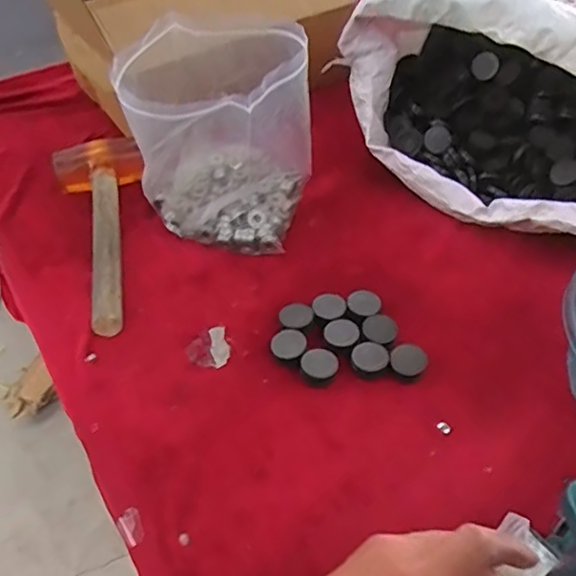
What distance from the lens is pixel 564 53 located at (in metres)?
0.552

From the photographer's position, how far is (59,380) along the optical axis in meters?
0.517

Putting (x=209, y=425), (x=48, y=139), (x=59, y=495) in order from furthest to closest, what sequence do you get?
(x=59, y=495), (x=48, y=139), (x=209, y=425)

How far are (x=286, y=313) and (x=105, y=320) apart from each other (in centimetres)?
17.2

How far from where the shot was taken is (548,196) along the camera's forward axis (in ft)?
2.059

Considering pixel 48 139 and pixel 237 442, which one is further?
pixel 48 139

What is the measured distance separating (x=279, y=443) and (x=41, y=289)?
311 millimetres

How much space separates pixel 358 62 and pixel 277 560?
0.555 m

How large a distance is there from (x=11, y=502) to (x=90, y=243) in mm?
853

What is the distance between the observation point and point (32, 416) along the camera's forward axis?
1320mm

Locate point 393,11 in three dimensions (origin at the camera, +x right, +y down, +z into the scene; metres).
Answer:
(0.116, -0.305, 0.629)

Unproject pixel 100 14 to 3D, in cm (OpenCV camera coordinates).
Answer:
(-23.5, -34.2, 71.4)

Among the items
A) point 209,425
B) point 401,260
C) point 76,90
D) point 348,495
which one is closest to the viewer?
point 348,495

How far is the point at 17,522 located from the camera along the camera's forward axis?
1.189 m

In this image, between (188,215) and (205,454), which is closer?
(205,454)

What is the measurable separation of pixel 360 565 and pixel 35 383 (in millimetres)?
1251

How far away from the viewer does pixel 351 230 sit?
64.5 cm

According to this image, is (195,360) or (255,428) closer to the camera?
(255,428)

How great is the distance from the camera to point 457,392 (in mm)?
505

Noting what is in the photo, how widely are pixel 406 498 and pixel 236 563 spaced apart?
137 mm

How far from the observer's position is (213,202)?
62.0cm

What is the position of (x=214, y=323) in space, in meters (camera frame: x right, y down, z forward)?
(-0.073, 0.035, 0.561)

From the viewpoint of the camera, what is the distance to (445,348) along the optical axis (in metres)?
0.536
